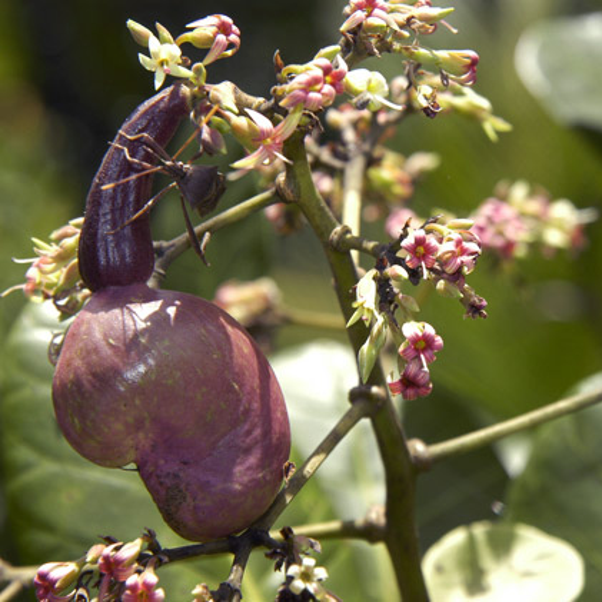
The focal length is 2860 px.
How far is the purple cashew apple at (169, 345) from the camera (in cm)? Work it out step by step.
Opposite edges: (125, 122), (254, 522)
Real size ≈ 5.8 cm
Apparent size = √((254 - 125)² + (522 - 122)²) = 420 px
Depth = focal length · real size / apparent size = 2860 · 5.8 / 420 = 39.5 cm
